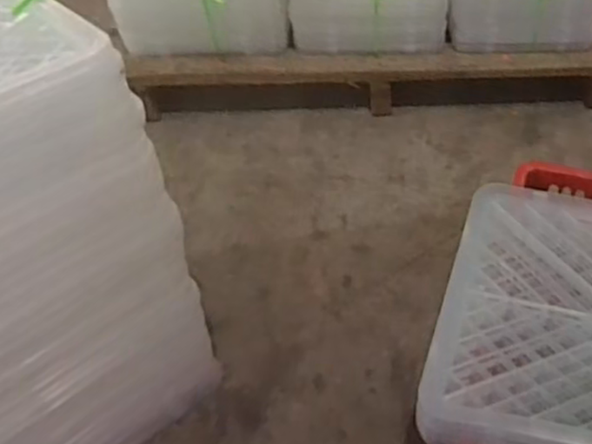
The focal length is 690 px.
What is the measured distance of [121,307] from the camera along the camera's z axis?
890 mm

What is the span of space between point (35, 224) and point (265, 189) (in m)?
0.646

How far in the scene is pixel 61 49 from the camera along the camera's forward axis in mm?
672

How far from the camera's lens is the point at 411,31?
4.383 feet

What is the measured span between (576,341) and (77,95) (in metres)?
0.545

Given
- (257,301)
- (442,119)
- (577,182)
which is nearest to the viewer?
(577,182)

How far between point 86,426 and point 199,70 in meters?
0.710

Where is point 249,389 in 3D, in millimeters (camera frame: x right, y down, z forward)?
(-56, 244, 1091)

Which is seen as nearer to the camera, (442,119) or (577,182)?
(577,182)

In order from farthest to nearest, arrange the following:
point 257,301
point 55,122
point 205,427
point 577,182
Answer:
point 257,301 > point 205,427 > point 577,182 > point 55,122

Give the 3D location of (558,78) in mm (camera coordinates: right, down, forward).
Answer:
(551, -303, 1359)

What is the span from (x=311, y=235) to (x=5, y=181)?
2.122 feet

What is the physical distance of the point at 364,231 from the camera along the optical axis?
4.149ft

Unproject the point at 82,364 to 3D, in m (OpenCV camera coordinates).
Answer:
(-0.233, 0.161, 0.911)

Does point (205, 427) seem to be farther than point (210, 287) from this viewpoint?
No

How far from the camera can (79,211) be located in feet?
2.486

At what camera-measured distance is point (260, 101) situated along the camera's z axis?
1480mm

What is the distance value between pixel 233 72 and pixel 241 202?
27.7cm

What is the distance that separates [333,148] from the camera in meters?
1.409

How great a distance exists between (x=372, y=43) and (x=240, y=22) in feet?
0.829

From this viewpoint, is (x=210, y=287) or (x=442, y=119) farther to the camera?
(x=442, y=119)

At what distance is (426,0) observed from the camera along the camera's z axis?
1.295 metres

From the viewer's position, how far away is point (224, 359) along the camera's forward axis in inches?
44.17
